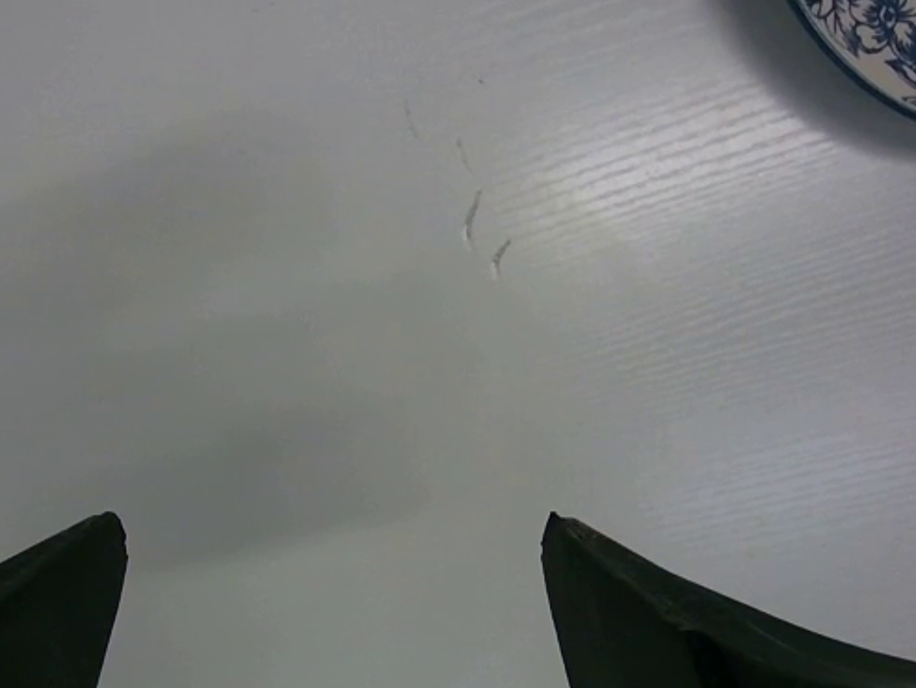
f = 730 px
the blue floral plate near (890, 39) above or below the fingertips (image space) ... Above.
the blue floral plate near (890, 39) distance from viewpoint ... 22.1 cm.
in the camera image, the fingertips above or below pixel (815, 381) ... Below.
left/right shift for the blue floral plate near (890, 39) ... Right by 17.0 cm.
